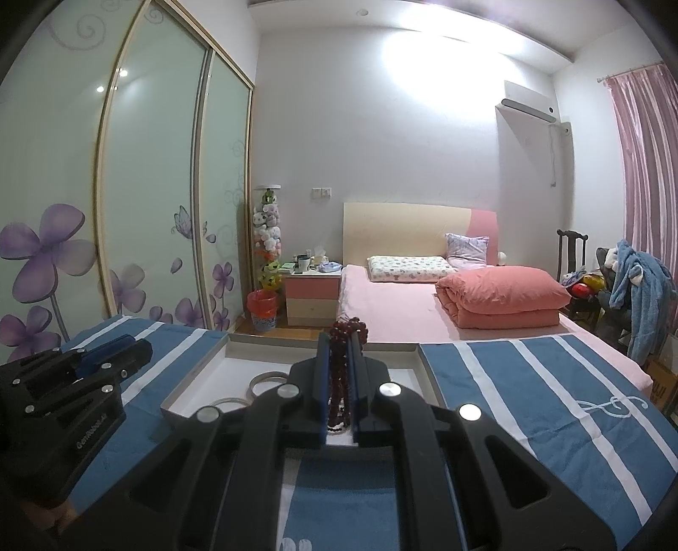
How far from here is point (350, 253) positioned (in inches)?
87.80

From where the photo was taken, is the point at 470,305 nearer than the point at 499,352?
No

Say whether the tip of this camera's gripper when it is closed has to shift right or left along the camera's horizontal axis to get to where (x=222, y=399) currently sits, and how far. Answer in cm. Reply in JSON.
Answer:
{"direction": "left", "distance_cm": 15.2}

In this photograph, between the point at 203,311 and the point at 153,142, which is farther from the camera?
the point at 203,311

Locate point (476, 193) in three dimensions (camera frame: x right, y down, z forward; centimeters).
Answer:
(130.1, -77.9, 211.2)

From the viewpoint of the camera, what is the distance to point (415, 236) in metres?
2.164

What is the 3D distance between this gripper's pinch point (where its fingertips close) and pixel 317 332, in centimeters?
194.5

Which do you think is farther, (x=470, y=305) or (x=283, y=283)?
(x=283, y=283)

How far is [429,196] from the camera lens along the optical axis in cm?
215.3

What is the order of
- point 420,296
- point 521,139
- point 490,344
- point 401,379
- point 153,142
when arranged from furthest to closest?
point 521,139, point 420,296, point 153,142, point 490,344, point 401,379

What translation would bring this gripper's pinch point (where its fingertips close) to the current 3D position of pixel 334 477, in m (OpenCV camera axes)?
(-0.004, 0.153, 0.063)

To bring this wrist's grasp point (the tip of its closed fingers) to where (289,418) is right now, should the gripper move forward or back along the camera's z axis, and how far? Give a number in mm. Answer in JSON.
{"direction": "back", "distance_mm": 60}

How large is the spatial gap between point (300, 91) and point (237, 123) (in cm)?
68.0

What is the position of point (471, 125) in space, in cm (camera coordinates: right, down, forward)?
(128.3, -144.9, 195.5)

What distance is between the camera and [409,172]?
2.114m

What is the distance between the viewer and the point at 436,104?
6.343 feet

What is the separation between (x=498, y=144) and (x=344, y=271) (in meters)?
1.995

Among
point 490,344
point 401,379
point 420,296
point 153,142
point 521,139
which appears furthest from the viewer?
point 521,139

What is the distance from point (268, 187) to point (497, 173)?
2162 mm

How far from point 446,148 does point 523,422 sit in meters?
2.393

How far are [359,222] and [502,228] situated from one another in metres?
1.437

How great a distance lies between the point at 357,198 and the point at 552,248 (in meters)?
2.247

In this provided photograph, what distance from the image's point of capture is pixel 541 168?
198.1 cm

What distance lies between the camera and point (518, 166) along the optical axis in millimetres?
2006

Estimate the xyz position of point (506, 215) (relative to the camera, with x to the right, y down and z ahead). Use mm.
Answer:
(1665, -597, 2133)

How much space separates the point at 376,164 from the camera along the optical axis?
211.6cm

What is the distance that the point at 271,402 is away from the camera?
0.231 feet
